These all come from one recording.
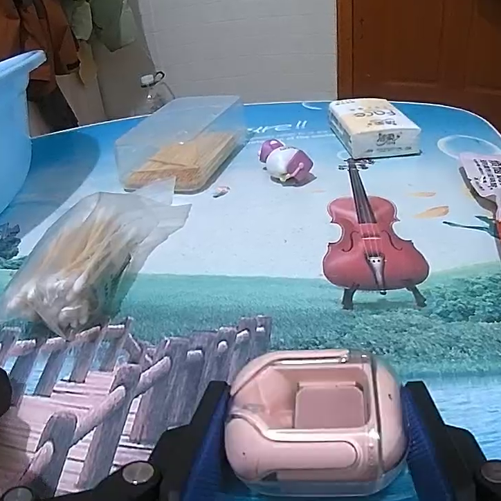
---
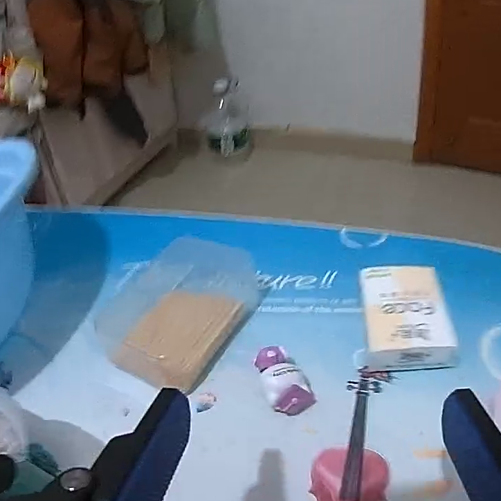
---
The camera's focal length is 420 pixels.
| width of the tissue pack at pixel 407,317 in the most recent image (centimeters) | 4.7 |
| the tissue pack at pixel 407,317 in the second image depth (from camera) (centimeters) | 22.3 |
